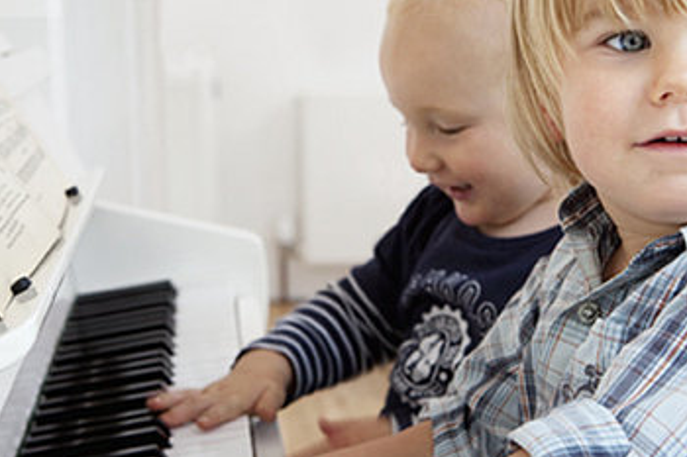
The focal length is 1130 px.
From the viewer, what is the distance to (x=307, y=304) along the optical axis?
1361 millimetres

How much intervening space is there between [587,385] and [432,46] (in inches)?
19.0

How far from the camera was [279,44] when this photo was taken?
9.23ft

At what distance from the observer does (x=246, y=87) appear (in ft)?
9.32

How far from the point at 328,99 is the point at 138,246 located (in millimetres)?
1049

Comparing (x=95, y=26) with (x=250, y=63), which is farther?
(x=250, y=63)

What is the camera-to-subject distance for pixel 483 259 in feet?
3.81

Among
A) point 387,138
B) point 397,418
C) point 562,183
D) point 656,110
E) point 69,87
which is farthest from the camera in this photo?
point 387,138

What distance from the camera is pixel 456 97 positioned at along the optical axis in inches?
45.1

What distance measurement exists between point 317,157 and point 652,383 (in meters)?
2.05

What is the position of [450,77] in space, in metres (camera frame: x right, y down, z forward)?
(0.11, -0.15, 1.14)

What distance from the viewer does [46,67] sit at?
4.77 ft

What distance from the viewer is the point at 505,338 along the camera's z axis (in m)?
0.92

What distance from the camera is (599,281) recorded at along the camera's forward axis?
84cm

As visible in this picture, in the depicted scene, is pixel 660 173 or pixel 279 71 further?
pixel 279 71

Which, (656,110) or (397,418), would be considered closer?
(656,110)

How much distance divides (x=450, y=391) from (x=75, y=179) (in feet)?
1.70

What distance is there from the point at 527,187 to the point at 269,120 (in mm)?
1699

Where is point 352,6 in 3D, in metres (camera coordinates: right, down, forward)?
(0.02, -0.41, 2.08)

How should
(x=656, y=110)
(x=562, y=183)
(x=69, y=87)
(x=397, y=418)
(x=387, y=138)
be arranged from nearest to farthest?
(x=656, y=110) < (x=562, y=183) < (x=397, y=418) < (x=69, y=87) < (x=387, y=138)

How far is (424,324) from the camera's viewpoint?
3.98ft

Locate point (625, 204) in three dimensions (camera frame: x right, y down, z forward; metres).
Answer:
(0.19, -0.02, 0.76)

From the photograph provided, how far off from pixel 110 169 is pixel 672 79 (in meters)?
1.43
